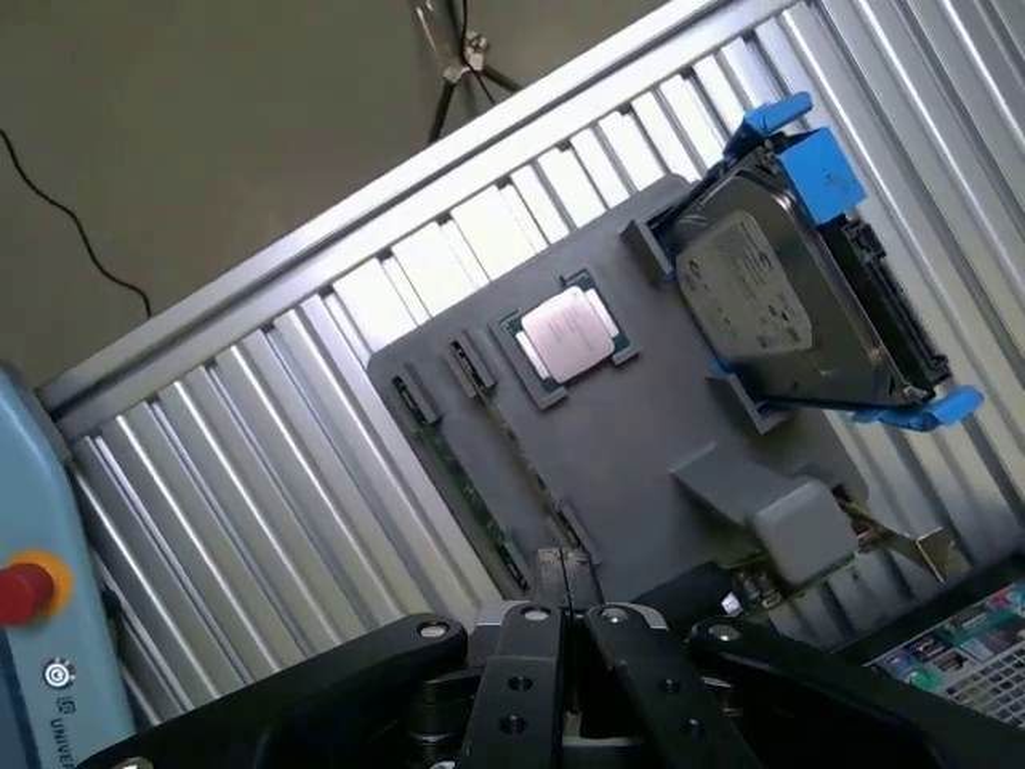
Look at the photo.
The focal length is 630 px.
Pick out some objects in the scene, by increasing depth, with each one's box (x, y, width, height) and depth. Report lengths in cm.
- hard disk drive: [653, 135, 297, 274]; 23.3 cm
- CPU processor chip: [516, 285, 102, 99]; 33.7 cm
- gray plastic tray: [368, 178, 498, 423]; 35.3 cm
- black tripod: [410, 0, 112, 146]; 80.4 cm

